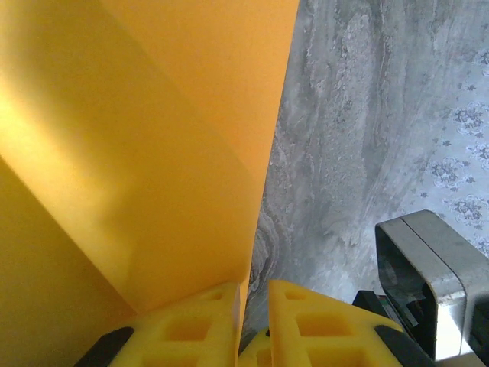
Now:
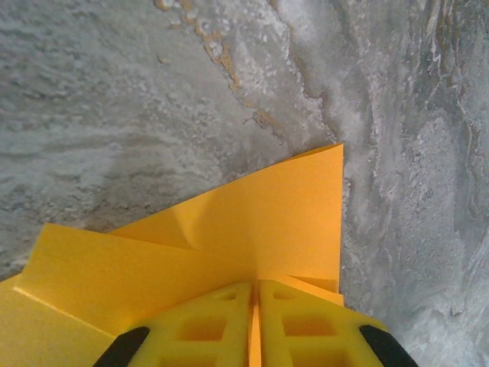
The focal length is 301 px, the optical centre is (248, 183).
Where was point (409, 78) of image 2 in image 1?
out of view
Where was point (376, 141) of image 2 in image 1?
[313, 7]
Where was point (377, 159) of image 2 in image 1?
[312, 34]
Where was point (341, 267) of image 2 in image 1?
[270, 163]
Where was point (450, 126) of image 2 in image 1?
[372, 32]
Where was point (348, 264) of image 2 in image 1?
[276, 162]
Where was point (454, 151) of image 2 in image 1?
[371, 65]
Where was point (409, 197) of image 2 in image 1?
[334, 100]
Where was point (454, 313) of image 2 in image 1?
[351, 244]
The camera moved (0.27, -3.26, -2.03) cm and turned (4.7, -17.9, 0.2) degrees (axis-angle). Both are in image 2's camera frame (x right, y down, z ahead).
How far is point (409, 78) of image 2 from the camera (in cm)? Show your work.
In image 1: out of view, so can't triangulate
Estimated depth ≈ 10.7 cm
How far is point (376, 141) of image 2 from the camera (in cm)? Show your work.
In image 1: (313, 7)
Lens distortion: small
Without the rotation = (313, 7) rotated by (-4.7, 17.9, -0.2) degrees = (416, 19)
Shift in y = 19 - 141 = -122 px
Pixels from centre = 19 - 183 = -164 px
Depth = (focal length * move down - pixels from centre * move ahead) / shift = (301 * (-3.26) - (-164) * (-2.03)) / (-122) = (-981.26 - 332.92) / (-122) = -1314.18 / (-122) = 10.8 cm
